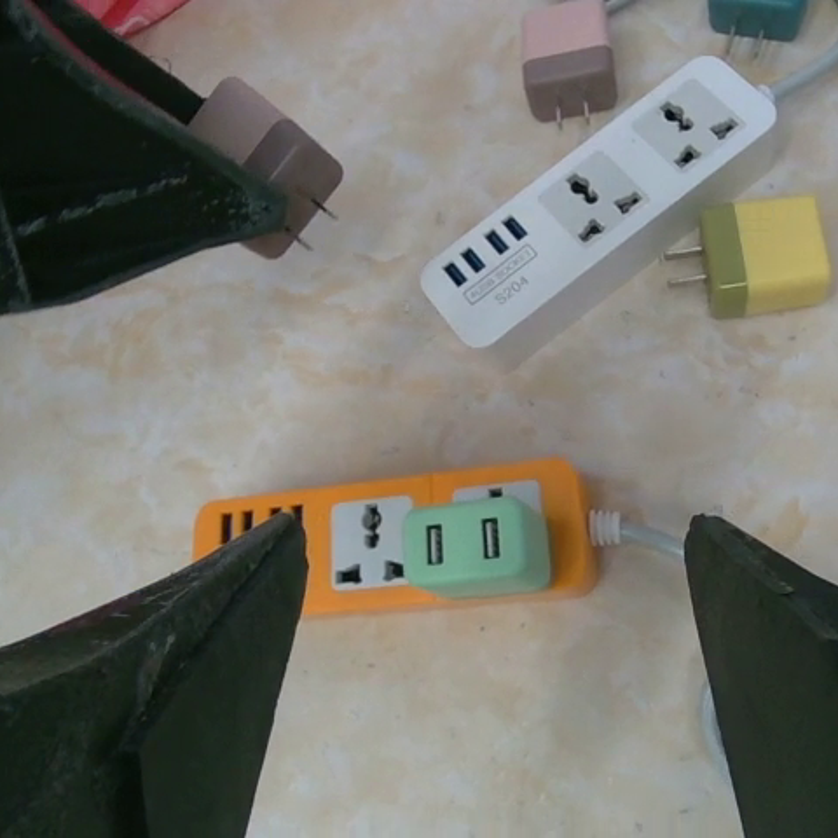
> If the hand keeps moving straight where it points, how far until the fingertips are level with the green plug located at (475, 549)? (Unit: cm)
3.9 centimetres
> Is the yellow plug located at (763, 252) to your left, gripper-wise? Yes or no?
no
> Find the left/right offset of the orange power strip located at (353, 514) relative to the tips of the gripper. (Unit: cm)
left: 6.0 centimetres
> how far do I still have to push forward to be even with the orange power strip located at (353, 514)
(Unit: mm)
82 millimetres
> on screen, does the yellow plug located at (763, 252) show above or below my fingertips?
above
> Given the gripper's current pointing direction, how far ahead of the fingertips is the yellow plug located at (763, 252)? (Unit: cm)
15.6 centimetres
